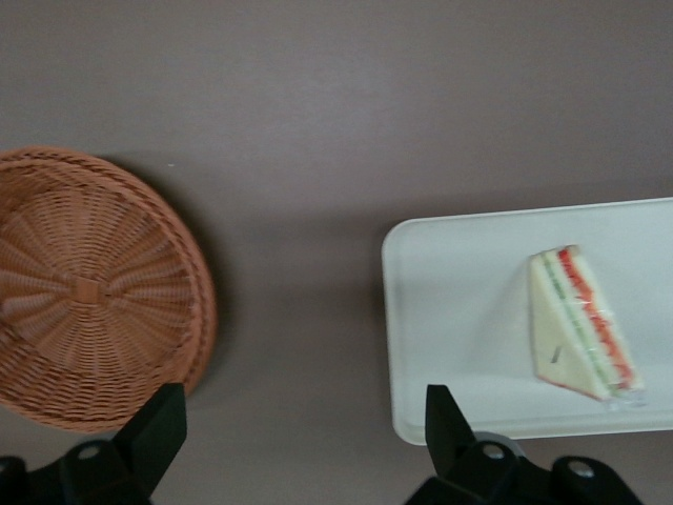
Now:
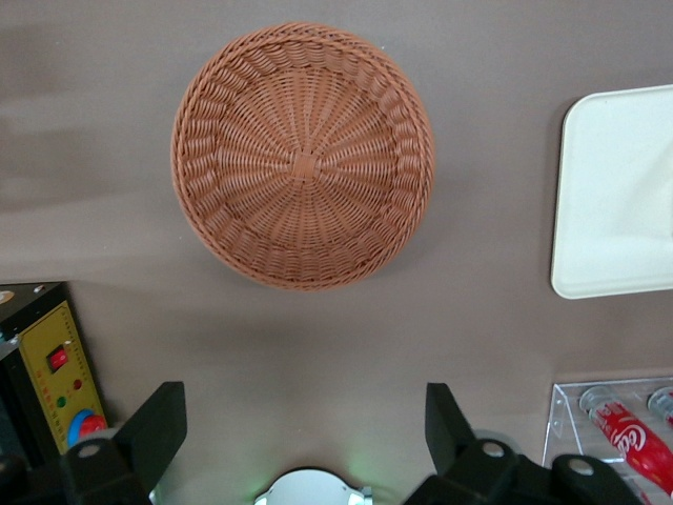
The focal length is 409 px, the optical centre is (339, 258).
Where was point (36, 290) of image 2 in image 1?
out of view
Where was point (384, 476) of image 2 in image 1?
out of view
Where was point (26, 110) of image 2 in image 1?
out of view
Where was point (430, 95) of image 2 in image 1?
[228, 215]
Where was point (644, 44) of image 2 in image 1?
[463, 168]
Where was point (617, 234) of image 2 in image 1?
[468, 372]
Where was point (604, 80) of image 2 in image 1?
[425, 203]
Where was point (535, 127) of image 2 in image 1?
[353, 252]
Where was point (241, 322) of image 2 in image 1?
[44, 453]
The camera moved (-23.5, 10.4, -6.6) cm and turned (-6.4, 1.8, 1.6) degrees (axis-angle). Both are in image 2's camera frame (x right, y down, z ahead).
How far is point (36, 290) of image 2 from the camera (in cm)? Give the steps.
Match in image 1: out of view, so can't triangulate
Depth by eye ≈ 52.5 cm
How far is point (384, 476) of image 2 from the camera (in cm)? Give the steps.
Match in image 1: out of view, so can't triangulate
Depth by eye ≈ 69.2 cm
